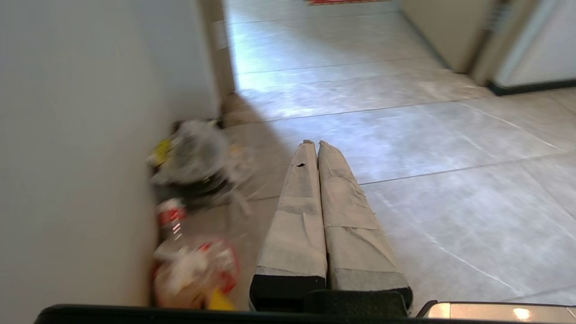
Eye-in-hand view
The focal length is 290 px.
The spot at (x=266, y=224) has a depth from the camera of 87 centimeters.
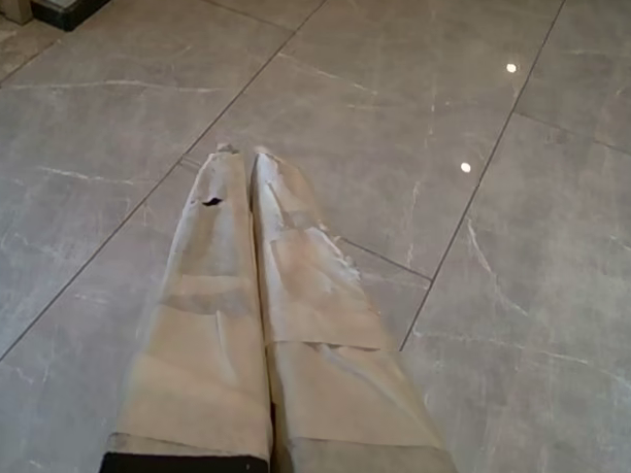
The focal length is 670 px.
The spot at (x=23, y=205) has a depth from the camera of 93 centimeters.
